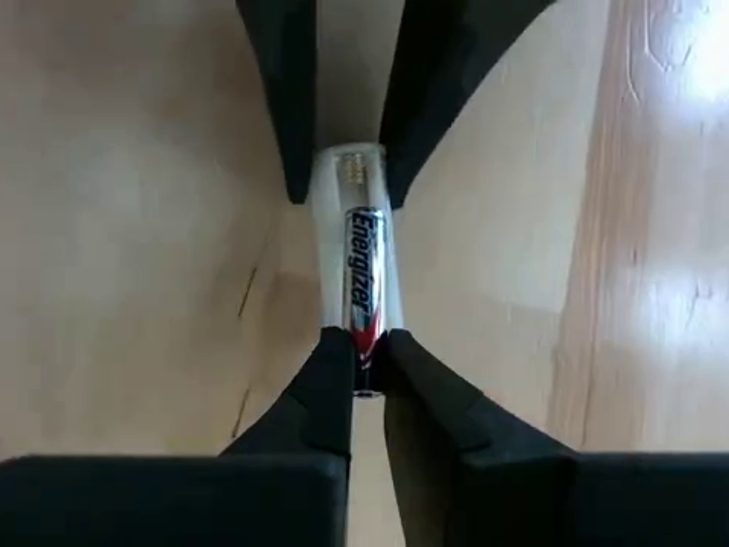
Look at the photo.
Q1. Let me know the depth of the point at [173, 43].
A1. 5.0 in

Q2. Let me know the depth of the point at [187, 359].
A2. 5.0 in

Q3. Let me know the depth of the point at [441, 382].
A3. 3.2 in

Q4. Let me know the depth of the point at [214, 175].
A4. 5.1 in

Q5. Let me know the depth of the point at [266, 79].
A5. 4.0 in

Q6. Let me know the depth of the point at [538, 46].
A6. 6.2 in

